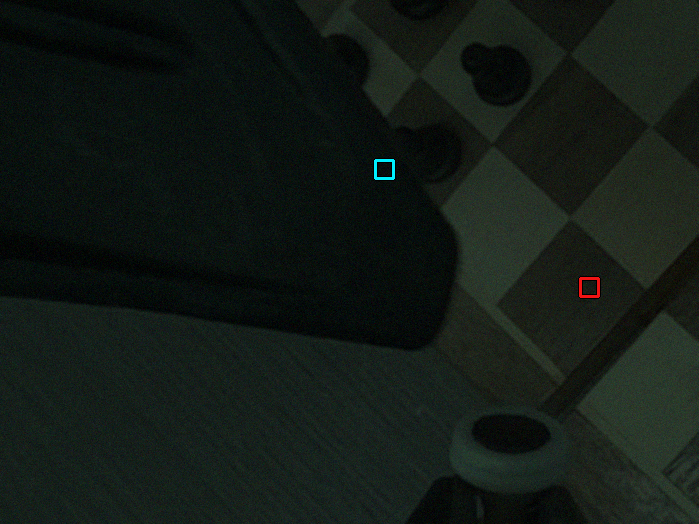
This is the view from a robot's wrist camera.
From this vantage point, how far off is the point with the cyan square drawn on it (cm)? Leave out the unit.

11.0

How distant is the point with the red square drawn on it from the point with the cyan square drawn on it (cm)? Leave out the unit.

17.3

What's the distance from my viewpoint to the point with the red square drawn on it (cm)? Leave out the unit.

27.2

